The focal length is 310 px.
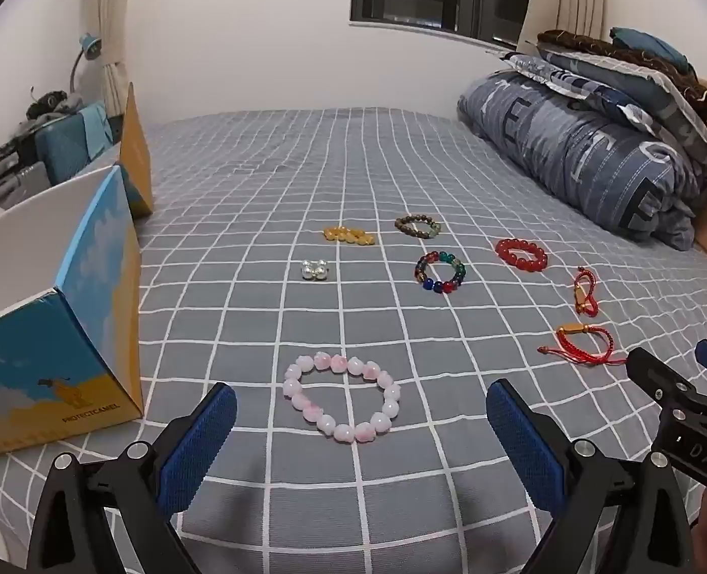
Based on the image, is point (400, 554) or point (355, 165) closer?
point (400, 554)

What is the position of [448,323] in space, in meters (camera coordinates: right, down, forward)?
(0.080, 0.031, 0.254)

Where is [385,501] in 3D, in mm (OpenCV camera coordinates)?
(16, 110, 132)

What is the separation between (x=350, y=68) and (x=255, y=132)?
0.459 metres

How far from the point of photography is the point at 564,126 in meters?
0.547

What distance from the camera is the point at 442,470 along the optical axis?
14.7cm

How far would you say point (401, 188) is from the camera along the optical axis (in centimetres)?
55.4

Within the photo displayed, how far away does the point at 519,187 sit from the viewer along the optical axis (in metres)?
0.660

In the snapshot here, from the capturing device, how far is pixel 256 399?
0.186 m

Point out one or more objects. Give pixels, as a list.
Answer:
- desk lamp (90,45)

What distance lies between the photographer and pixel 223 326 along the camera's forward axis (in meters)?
0.235

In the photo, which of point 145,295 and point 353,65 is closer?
point 145,295

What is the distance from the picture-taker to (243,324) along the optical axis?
0.239 meters

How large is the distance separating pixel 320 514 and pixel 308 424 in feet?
0.190

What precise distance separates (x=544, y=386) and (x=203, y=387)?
0.834 ft

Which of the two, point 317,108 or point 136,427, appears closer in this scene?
point 136,427

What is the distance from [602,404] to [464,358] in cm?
13.2

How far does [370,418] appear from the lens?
0.180 meters
